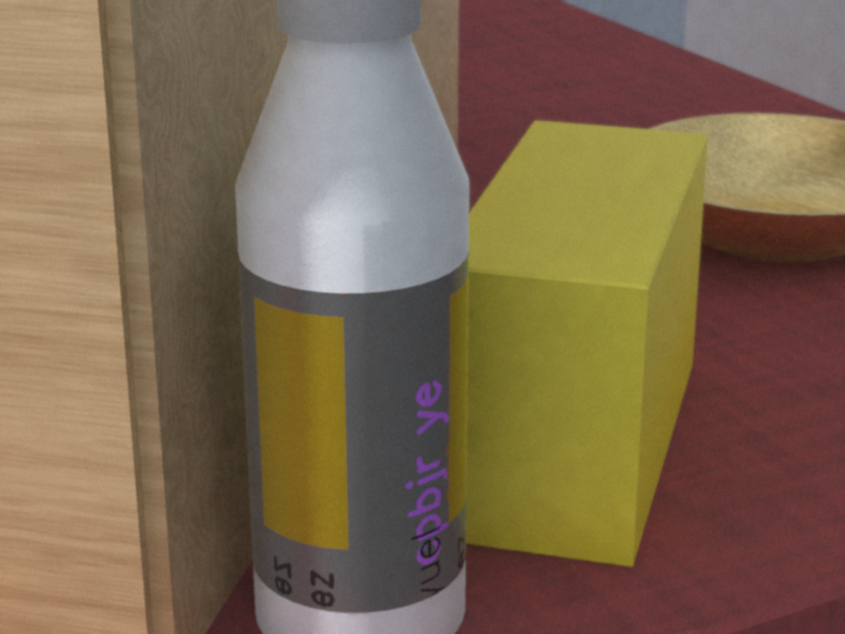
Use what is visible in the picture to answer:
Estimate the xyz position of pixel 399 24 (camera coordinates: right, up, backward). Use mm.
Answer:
(-5, 59, -349)

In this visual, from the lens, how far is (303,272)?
356mm

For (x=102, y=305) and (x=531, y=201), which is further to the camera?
(x=531, y=201)

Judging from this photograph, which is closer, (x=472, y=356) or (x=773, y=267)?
(x=472, y=356)

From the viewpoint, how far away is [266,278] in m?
0.363

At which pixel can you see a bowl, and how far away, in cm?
(774,181), 67.8 cm

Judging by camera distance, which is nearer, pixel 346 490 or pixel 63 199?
pixel 63 199

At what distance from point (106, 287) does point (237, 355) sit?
0.065 m

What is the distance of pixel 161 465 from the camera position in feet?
1.210

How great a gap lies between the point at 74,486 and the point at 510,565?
0.389ft

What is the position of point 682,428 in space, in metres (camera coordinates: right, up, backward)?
(0.076, -0.033, -0.503)

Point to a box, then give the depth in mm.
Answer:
(579, 335), 411 mm

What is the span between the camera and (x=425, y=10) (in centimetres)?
56.3

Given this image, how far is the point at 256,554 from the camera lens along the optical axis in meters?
0.400

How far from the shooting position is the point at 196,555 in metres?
0.395

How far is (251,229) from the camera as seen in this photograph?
362 millimetres

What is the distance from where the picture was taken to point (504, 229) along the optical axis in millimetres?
436

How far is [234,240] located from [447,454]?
0.234ft

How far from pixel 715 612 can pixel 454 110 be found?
26.0 cm
